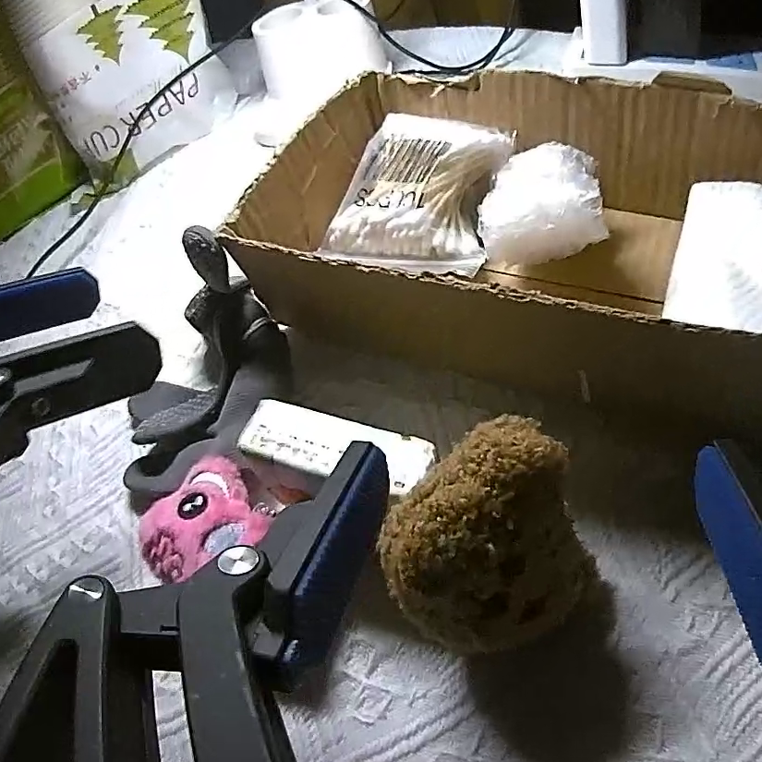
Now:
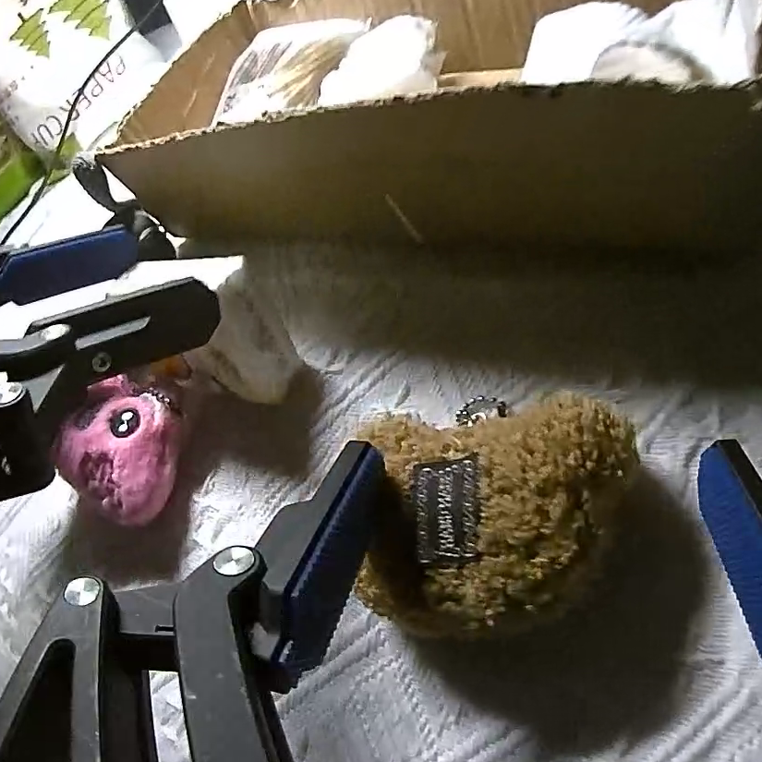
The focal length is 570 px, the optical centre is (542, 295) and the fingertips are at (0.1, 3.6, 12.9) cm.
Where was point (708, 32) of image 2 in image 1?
out of view
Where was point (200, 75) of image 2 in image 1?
[321, 149]
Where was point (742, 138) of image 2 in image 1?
out of view
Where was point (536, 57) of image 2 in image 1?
[692, 228]
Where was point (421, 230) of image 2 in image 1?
[592, 396]
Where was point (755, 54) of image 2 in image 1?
out of view
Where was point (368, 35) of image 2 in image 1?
[521, 157]
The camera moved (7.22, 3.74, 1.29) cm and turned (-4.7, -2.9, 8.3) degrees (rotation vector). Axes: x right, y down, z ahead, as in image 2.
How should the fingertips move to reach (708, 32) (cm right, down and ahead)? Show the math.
In image 1: out of view, so can't triangulate
Depth by eye ~ 17.2 cm
Right of the camera ~ 5.6 cm
Down from the camera ~ -8.9 cm
Offset = (right, down, depth) - fingertips = (5.6, -8.9, 17.2) - (0.1, 3.6, 12.9) = (5.5, -12.5, 4.3) cm
Between the fingers? no
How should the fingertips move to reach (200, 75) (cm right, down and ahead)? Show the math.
In image 1: (321, 149)
Lens distortion: too large to triangulate
Depth by eye ~ 23.9 cm
Right of the camera ~ -17.6 cm
Down from the camera ~ -11.4 cm
Offset = (right, down, depth) - fingertips = (-17.6, -11.4, 23.9) - (0.1, 3.6, 12.9) = (-17.7, -15.0, 11.0) cm
Between the fingers? no
